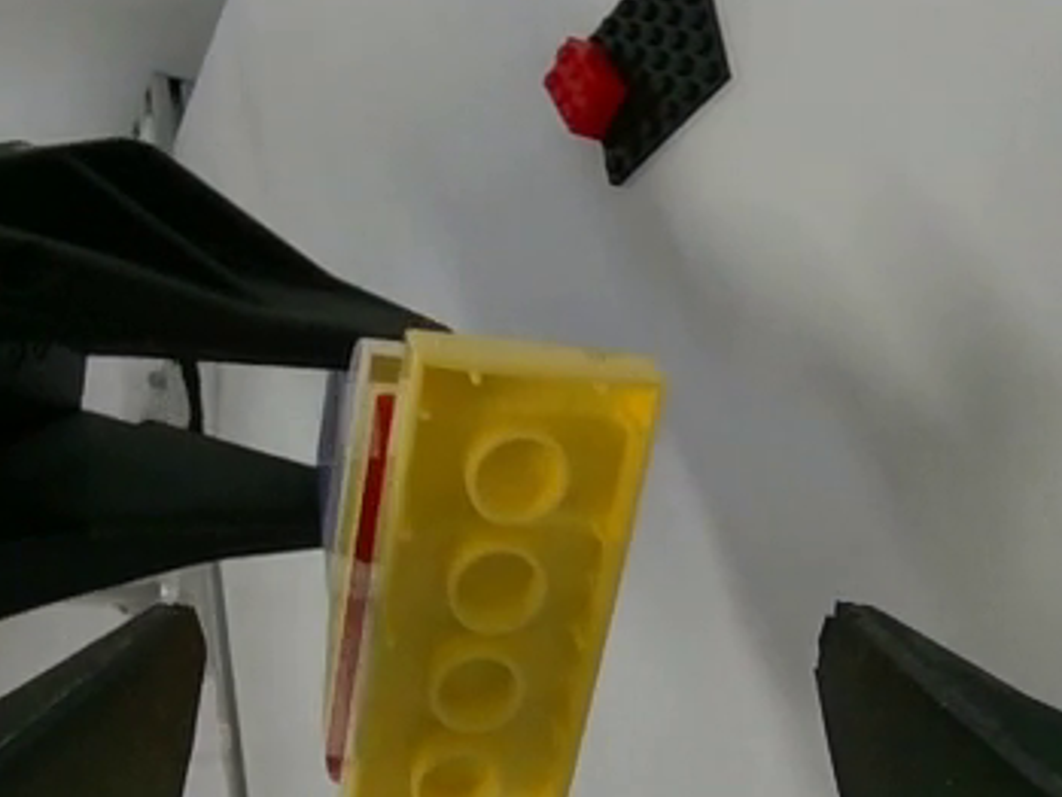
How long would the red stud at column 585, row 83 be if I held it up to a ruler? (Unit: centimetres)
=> 2.8 centimetres.
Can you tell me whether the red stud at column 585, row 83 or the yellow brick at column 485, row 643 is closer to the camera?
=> The yellow brick.
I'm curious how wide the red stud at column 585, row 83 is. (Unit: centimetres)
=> 1.9 centimetres.
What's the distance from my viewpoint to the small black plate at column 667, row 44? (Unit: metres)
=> 0.305 metres.
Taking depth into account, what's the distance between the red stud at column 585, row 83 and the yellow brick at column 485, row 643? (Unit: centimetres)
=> 20.3 centimetres.
